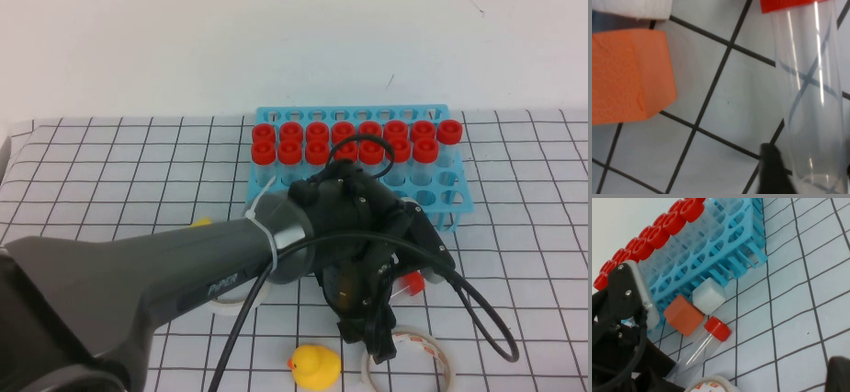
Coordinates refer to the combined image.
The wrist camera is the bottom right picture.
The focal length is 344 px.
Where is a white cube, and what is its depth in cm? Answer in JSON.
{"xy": [708, 298], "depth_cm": 44.0}
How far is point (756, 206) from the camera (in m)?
0.51
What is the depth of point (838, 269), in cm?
34.4
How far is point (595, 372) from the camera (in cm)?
32.3
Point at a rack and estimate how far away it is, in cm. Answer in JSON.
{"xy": [732, 241], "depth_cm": 43.8}
